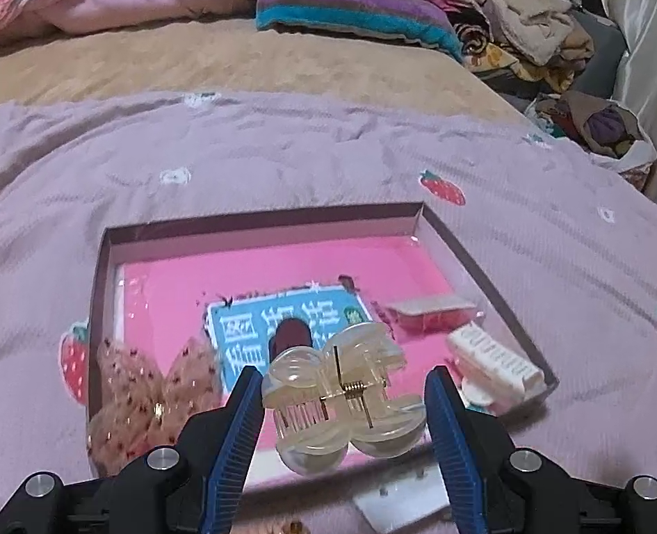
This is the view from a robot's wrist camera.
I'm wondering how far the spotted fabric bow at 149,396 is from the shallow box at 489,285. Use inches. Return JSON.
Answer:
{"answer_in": 10.8}
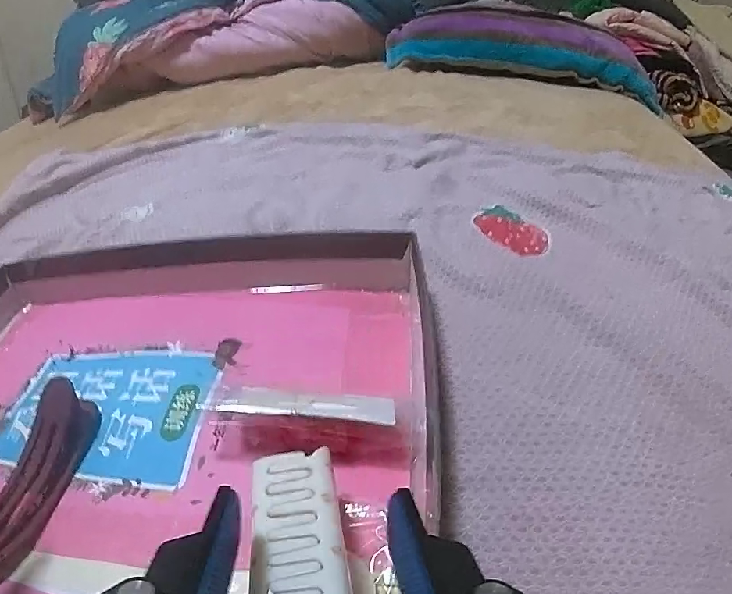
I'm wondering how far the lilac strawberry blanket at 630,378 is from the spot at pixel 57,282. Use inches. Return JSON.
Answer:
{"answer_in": 14.5}
